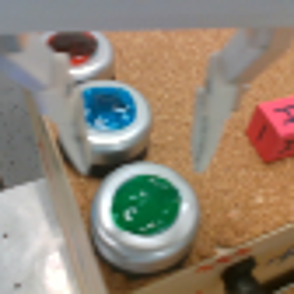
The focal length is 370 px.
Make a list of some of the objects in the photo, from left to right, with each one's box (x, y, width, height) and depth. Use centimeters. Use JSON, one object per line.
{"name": "silver jar with blue lid", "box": [42, 32, 74, 52], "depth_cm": 29.4}
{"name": "silver jar with blue lid", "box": [74, 80, 76, 84], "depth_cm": 25.9}
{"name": "silver jar with blue lid", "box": [91, 161, 109, 112], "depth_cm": 21.4}
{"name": "red block", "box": [245, 98, 49, 63], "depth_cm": 27.3}

